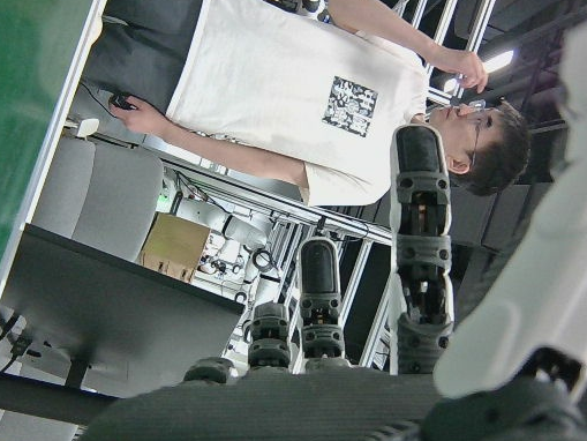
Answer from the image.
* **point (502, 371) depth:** 7.9 cm
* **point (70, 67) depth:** 22.5 cm
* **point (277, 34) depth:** 124.1 cm
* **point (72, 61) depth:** 22.4 cm
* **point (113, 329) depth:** 55.1 cm
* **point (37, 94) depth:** 20.1 cm
